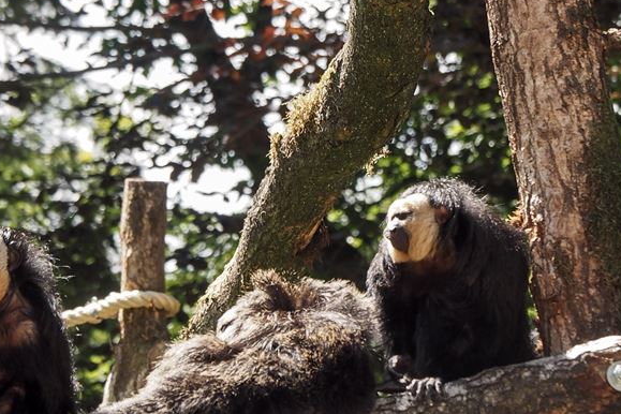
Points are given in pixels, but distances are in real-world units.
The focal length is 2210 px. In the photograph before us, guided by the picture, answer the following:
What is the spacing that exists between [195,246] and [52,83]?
6.04 meters

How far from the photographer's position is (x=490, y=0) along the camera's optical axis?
36.2 ft

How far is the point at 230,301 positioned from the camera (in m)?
12.4

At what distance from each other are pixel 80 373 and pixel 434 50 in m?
4.88

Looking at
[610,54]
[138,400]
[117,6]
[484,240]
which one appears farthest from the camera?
[117,6]

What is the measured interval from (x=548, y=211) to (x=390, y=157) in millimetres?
7679

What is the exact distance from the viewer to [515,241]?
1116 centimetres

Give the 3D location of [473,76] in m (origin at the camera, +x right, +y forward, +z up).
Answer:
(1.32, 17.89, 1.06)

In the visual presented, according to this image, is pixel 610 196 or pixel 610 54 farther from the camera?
pixel 610 54

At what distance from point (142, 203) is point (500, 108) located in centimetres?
482

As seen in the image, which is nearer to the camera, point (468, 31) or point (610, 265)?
point (610, 265)

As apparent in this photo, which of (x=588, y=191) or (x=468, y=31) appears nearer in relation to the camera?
(x=588, y=191)

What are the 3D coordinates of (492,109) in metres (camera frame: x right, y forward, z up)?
(1.50, 18.10, 0.80)

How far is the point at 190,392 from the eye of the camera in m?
9.25

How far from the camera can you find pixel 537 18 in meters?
10.7

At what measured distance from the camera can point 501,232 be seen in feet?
36.8

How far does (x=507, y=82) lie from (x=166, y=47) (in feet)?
25.7

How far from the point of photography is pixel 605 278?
10.4 m

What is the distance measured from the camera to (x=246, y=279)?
40.6ft

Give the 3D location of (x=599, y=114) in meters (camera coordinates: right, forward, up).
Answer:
(1.39, 10.64, 0.45)

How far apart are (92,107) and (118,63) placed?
1.82m

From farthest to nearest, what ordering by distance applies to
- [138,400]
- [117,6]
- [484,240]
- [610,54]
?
1. [117,6]
2. [610,54]
3. [484,240]
4. [138,400]

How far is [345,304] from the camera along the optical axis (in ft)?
34.6
